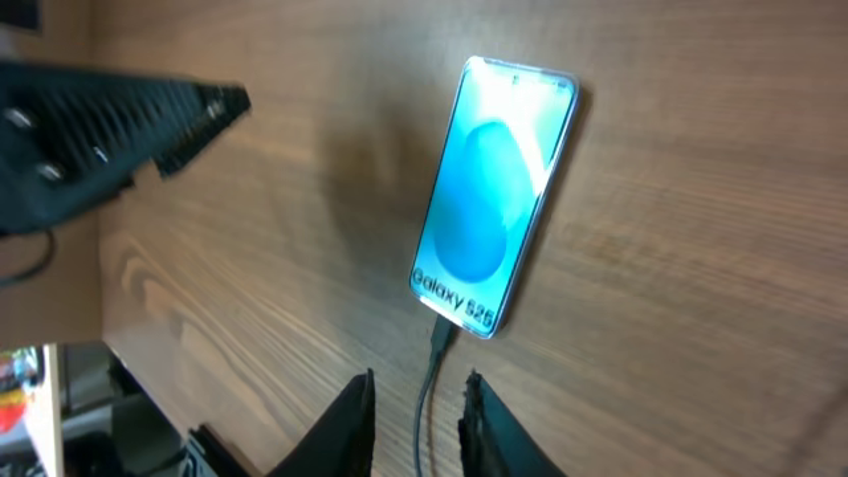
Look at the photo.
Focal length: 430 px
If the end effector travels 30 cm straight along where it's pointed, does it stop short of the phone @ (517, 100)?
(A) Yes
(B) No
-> B
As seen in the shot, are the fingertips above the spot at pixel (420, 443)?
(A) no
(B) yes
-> B
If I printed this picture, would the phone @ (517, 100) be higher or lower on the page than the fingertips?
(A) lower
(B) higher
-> B
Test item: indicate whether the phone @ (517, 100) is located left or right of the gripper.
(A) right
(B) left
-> A
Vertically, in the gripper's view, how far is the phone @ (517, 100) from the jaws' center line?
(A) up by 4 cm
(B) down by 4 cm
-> A
